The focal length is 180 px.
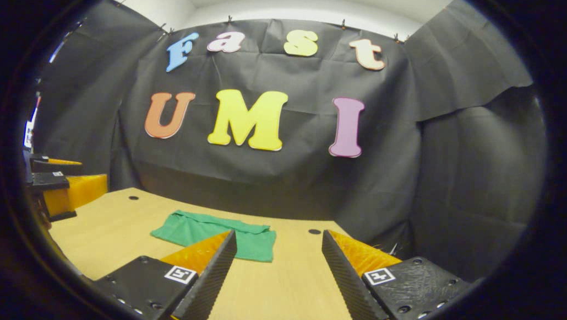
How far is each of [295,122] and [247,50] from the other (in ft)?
1.958

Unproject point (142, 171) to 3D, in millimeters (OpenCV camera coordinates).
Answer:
(-776, 78, 744)

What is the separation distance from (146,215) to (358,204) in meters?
0.947

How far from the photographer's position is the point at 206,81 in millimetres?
809

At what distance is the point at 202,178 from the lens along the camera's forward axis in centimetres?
76.3

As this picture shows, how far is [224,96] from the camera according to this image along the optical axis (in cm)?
79.6

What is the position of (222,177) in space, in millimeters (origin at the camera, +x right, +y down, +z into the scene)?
(-275, 90, 766)

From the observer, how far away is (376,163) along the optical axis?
778 mm

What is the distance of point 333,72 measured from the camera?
2.720 ft

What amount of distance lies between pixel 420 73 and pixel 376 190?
2.791ft

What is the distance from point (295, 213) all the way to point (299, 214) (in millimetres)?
17

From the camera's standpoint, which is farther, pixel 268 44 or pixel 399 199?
pixel 268 44

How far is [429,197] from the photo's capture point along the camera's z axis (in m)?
0.592

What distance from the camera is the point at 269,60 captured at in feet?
2.734

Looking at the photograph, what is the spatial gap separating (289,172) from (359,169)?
0.334m

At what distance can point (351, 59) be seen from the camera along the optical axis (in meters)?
0.834

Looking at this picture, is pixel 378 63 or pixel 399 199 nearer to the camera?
pixel 399 199

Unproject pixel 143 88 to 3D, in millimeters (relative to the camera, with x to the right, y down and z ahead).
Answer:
(-865, -496, 748)

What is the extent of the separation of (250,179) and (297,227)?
32.1 cm

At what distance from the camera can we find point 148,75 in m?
0.756
